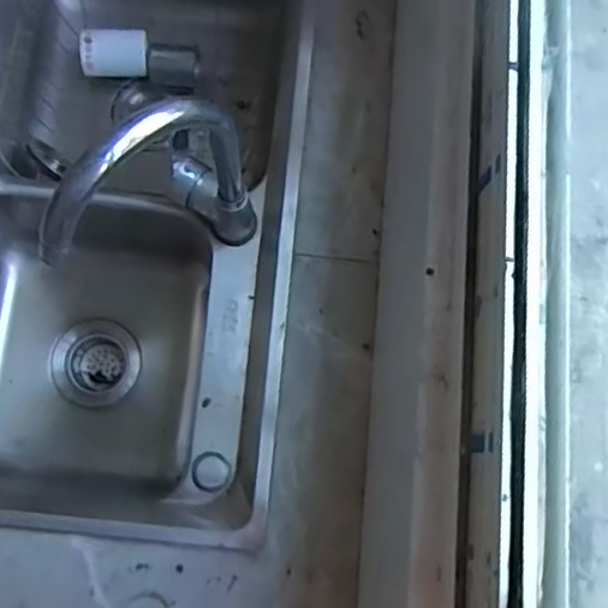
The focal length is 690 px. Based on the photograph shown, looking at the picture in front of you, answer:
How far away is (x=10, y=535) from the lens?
25.52 inches

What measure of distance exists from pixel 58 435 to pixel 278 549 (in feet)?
1.157

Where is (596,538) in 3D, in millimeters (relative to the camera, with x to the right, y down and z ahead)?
(202, 163, 486)

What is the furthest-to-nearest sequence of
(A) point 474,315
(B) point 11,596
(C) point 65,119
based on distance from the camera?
(C) point 65,119 > (B) point 11,596 > (A) point 474,315

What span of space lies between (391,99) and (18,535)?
0.592m

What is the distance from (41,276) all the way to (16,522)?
1.085 ft

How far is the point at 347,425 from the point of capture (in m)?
0.694

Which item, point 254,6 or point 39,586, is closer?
point 39,586

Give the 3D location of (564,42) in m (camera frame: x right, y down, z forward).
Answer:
(0.188, -0.189, 0.515)

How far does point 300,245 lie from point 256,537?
0.980 feet

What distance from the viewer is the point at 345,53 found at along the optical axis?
785 mm

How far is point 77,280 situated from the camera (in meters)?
0.901

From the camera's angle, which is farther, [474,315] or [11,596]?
[11,596]

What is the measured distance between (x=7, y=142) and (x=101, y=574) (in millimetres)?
537

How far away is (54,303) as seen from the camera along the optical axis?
88.0cm

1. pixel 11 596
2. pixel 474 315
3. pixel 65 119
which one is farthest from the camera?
pixel 65 119

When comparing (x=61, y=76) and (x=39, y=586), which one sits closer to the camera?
(x=39, y=586)

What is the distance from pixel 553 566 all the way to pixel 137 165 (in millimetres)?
661

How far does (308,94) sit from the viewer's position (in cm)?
76.5

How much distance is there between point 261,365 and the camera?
70.5 centimetres

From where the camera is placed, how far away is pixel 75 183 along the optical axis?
0.460 metres

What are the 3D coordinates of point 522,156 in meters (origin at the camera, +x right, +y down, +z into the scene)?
(0.139, -0.094, 0.453)

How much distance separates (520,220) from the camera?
1.447 ft
